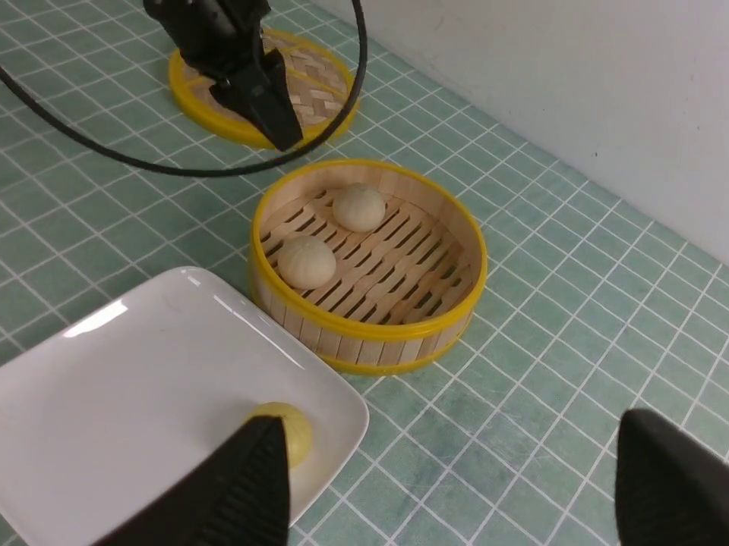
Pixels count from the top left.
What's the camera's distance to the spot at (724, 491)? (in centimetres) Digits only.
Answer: 8.2
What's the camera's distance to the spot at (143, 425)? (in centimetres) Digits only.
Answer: 55.3
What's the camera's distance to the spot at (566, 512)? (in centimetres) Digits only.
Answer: 56.2
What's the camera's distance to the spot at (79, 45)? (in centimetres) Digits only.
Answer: 88.7
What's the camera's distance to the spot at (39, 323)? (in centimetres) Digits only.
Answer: 60.5
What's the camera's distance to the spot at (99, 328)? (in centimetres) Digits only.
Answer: 60.0
